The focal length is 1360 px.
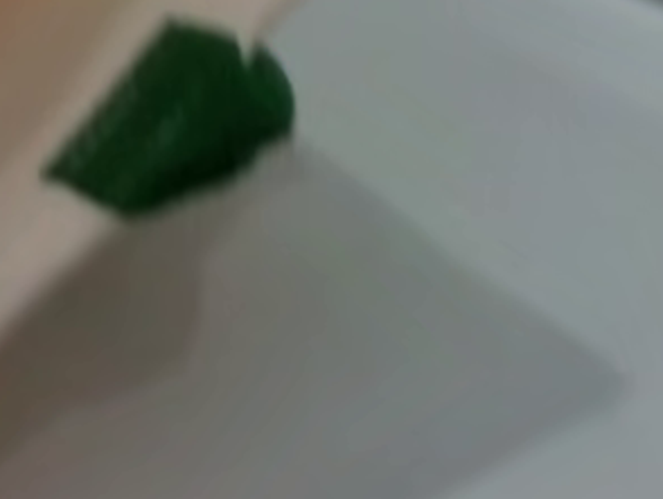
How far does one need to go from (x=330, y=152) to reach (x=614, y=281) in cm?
9.3

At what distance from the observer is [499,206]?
1.272 ft

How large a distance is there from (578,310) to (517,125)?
0.08m

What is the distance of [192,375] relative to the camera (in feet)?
1.12

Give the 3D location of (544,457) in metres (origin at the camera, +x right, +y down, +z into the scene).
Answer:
(0.048, 0.047, 0.321)

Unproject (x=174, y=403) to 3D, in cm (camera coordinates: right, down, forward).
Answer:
(-3.8, 3.8, 33.4)

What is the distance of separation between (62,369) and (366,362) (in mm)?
77

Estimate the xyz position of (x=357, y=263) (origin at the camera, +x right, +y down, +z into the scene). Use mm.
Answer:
(7, 4, 371)

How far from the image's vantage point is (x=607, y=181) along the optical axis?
395 mm

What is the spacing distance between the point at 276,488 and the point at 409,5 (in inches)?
8.42

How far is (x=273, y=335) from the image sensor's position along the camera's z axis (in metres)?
0.35

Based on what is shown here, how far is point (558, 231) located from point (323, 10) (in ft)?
0.45

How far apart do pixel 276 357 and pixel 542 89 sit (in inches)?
5.47

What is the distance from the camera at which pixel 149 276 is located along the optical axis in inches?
14.52

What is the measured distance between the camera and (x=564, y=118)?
1.373ft

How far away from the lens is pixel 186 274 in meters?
0.37

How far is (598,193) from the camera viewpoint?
39.1cm

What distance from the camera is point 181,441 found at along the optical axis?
0.33 meters
